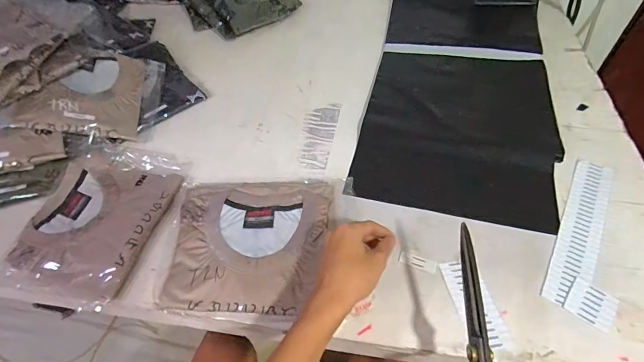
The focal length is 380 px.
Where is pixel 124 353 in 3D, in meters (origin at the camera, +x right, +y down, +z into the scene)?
(-0.386, 0.335, 0.716)

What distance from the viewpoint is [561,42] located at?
0.732 metres

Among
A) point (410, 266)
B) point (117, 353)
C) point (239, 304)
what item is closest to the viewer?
point (239, 304)

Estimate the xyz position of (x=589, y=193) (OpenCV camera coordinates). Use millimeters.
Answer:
(357, 15, 539)

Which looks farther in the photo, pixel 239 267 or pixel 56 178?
pixel 56 178

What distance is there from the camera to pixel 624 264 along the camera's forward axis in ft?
1.584

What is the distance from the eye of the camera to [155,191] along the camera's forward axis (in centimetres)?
54.3

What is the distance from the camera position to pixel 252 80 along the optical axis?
0.709 meters

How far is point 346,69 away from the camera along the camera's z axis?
0.708 meters

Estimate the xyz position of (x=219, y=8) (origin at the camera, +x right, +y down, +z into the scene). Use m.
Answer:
(-0.221, -0.369, 0.777)

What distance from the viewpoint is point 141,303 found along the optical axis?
1.481 ft

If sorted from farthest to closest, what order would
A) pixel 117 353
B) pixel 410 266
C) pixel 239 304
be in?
1. pixel 117 353
2. pixel 410 266
3. pixel 239 304

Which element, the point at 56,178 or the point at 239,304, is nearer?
the point at 239,304

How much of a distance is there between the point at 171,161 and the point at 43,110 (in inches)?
8.50

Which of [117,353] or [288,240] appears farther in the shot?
[117,353]

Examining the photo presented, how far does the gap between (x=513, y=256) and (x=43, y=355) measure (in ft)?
2.692

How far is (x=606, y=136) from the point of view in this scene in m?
0.592

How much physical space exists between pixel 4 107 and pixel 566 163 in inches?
33.43

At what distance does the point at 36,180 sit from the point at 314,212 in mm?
430

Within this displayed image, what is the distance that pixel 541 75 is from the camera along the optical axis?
671mm

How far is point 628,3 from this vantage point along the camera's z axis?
95.1 cm

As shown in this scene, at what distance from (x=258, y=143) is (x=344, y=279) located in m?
0.317

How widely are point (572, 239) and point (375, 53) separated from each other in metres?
0.448
